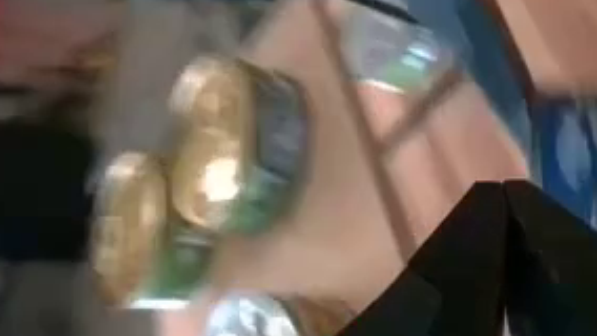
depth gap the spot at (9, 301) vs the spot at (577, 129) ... 343.1 cm
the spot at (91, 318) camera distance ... 333.3 cm
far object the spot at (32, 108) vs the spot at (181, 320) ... The spot at (32, 108)
